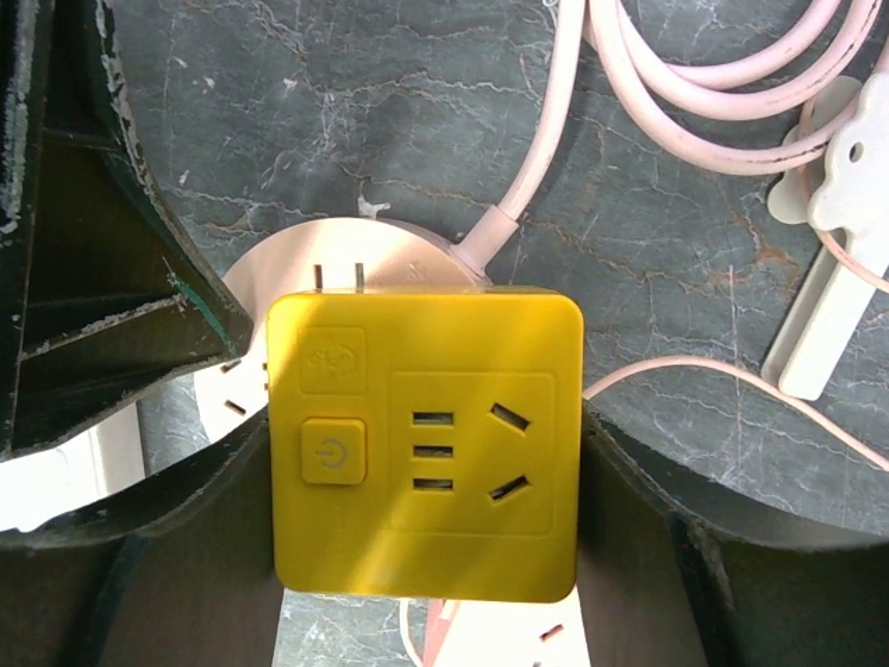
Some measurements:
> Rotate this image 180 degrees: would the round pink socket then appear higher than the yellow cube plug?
no
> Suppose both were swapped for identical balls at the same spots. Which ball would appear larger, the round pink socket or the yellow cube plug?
the yellow cube plug
